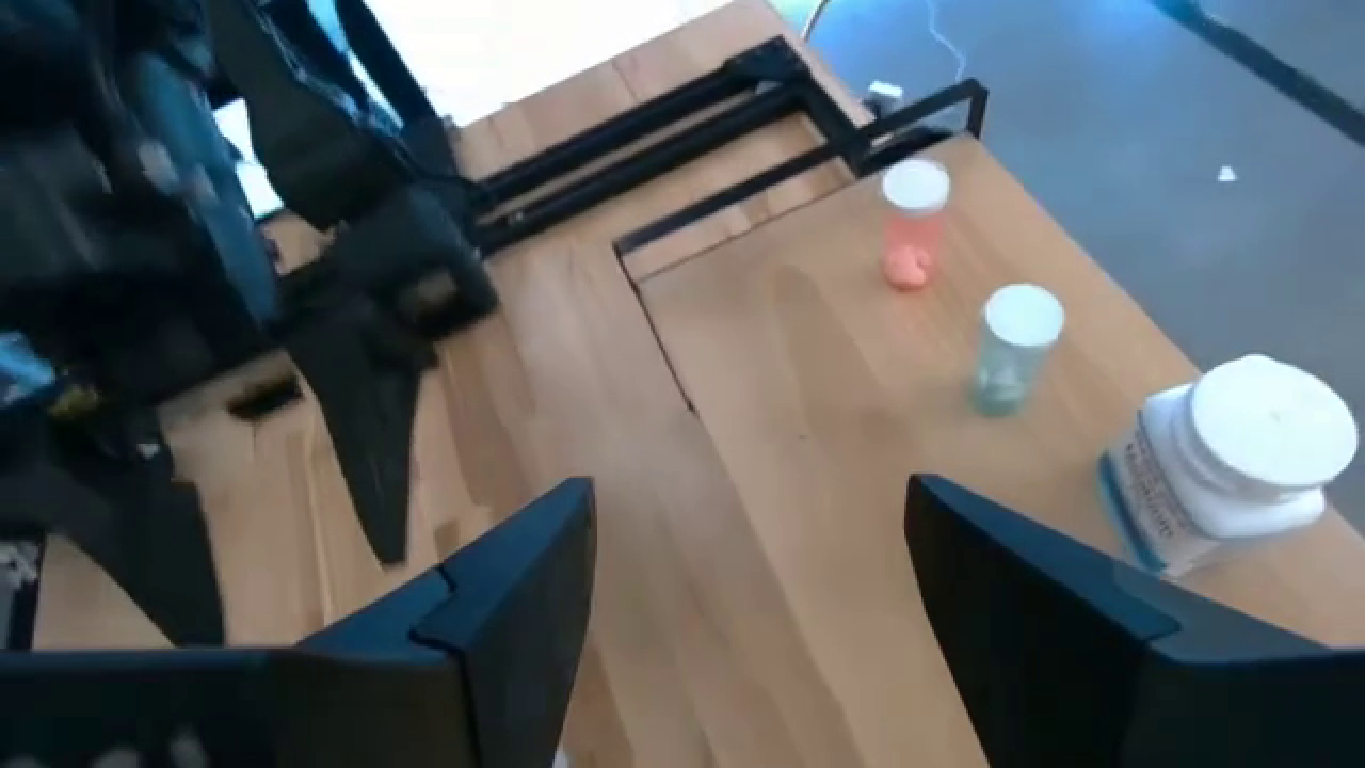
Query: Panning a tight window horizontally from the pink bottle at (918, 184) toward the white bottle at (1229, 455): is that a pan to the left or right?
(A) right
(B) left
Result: (A) right
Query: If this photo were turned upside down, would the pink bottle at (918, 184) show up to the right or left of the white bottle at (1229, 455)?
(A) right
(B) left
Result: (A) right
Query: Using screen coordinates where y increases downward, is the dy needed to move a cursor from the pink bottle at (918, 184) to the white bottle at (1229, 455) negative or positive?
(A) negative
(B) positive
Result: (B) positive
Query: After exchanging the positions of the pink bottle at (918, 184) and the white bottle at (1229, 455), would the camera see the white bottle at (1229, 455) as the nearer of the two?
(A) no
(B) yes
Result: (A) no
